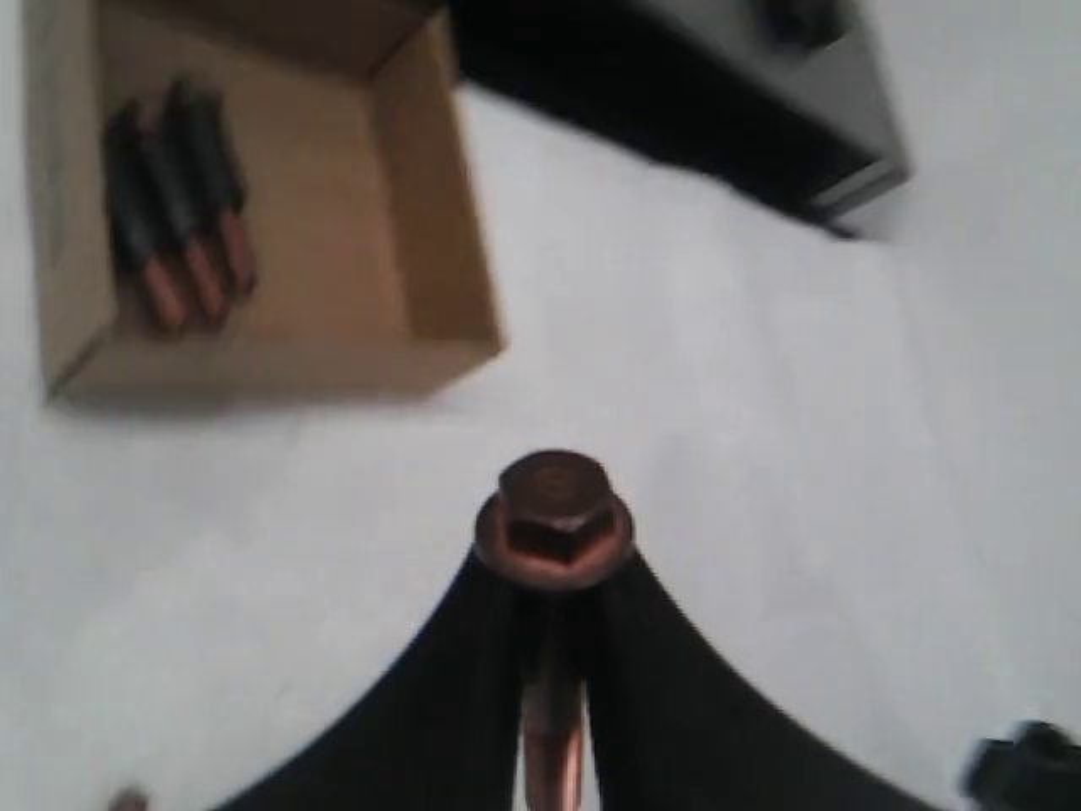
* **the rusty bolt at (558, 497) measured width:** 0.013 m.
